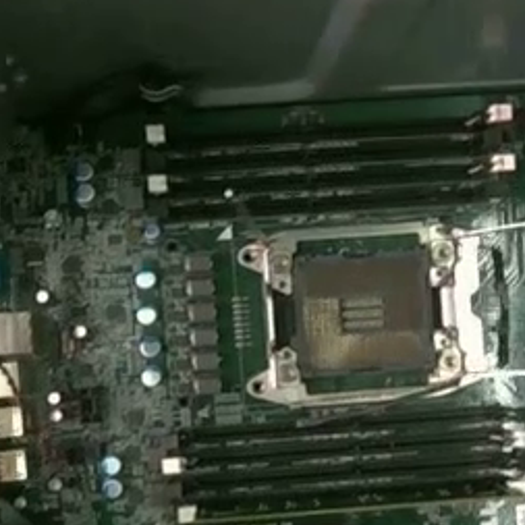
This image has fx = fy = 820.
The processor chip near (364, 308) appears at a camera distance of 34.4 cm.
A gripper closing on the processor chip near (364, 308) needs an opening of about 5.6 cm.
